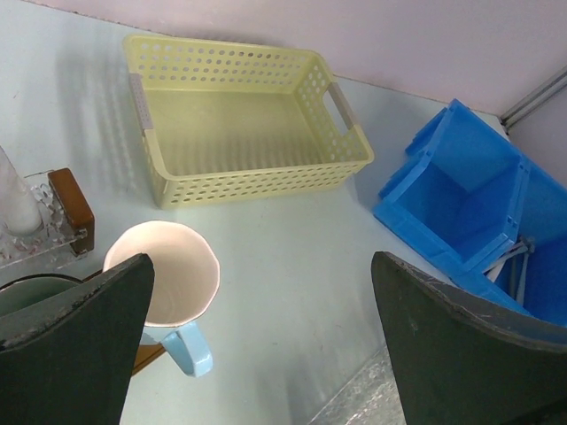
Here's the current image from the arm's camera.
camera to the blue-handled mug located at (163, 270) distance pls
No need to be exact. Approx. 12 inches
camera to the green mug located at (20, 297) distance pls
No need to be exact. Approx. 10 inches
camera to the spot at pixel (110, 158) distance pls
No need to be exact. Approx. 18 inches
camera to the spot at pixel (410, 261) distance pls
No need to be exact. Approx. 23 inches
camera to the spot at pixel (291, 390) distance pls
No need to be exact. Approx. 16 inches
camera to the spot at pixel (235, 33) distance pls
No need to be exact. Approx. 25 inches
